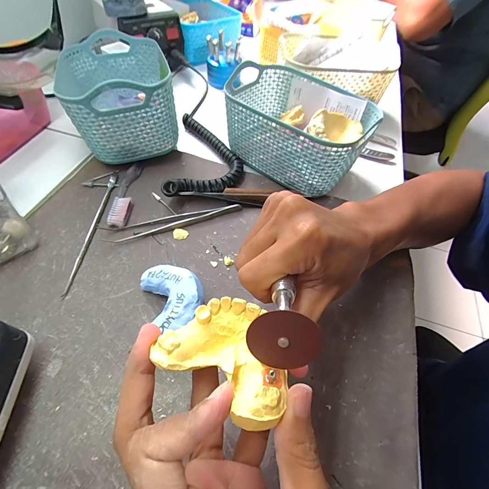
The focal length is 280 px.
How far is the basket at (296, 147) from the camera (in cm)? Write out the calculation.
Edge pixels: (224, 86), (364, 147)
Real size across the line of sight ≈ 18.9 cm
Size in pixels = √((364 − 224)² + (147 − 86)²) = 153 px
Depth = focal length × real size / size in pixels = 280 × 18.9 / 153 = 34.6 cm
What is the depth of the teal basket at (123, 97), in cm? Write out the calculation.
Edge pixels: (113, 29), (113, 165)
Real size across the line of sight ≈ 17.0 cm
Size in pixels = 165 − 29 = 136 px
Depth = focal length × real size / size in pixels = 280 × 17.0 / 136 = 35.0 cm
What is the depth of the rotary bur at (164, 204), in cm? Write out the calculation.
Edge pixels: (151, 193), (176, 214)
Real size across the line of sight ≈ 3.6 cm
Size in pixels = √((176 − 151)² + (214 − 193)²) = 33 px
Depth = focal length × real size / size in pixels = 280 × 3.6 / 33 = 30.5 cm
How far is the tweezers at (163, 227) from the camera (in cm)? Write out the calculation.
Edge pixels: (107, 242), (241, 206)
Real size across the line of sight ≈ 14.7 cm
Size in pixels = √((241 − 107)² + (242 − 206)²) = 139 px
Depth = focal length × real size / size in pixels = 280 × 14.7 / 139 = 29.6 cm
